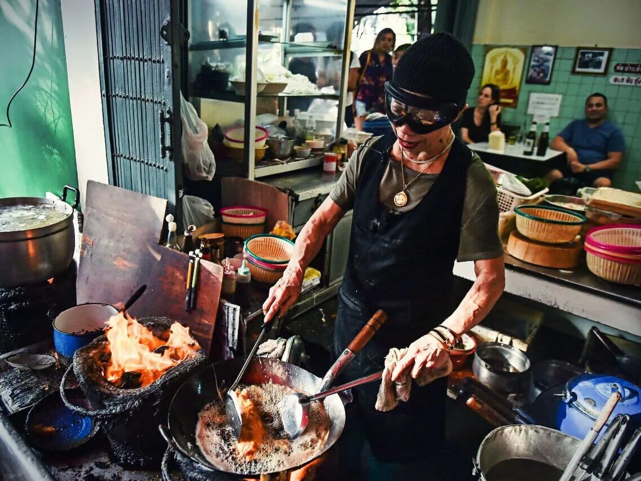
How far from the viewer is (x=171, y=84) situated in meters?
2.82

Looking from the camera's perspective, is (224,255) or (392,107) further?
(224,255)

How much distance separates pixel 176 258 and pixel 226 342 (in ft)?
1.89

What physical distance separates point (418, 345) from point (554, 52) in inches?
257

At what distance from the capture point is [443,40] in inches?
58.6

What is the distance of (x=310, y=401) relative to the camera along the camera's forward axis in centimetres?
163

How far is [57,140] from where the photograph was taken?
3.72 metres

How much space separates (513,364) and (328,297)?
1.82 meters

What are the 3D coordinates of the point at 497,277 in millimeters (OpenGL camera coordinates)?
(661, -139, -1645)

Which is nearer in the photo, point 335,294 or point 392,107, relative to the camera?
point 392,107

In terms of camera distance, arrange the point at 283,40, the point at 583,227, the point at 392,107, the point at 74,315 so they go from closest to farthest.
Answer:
the point at 392,107, the point at 74,315, the point at 583,227, the point at 283,40

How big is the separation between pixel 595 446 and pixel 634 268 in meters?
1.53

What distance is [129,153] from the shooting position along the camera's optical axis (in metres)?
3.30

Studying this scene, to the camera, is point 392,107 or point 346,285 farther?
point 346,285

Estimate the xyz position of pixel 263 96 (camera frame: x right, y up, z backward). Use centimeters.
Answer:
(-51, 130, -395)

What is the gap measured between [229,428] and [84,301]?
6.47ft

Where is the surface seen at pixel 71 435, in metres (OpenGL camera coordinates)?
(-1.21, -0.94, -2.13)

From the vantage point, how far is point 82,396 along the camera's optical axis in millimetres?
2236

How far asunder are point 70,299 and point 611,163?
21.0 ft

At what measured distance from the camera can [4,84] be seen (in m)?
3.69

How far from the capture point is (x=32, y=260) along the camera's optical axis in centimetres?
274

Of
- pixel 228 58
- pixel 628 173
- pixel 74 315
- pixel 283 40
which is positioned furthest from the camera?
pixel 628 173

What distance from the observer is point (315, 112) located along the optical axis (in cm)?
489
